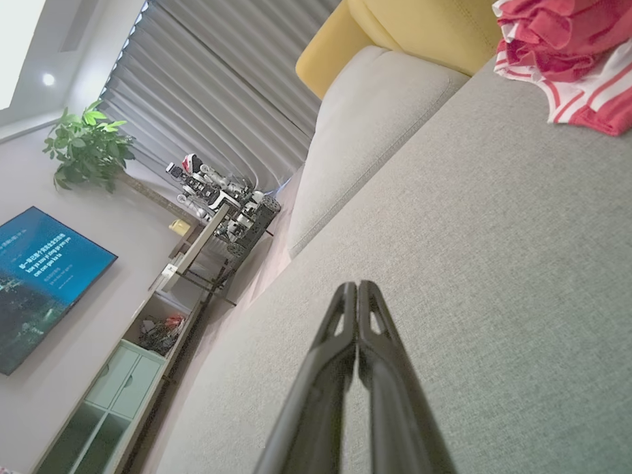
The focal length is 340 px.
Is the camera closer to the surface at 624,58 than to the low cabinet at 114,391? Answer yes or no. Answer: Yes.
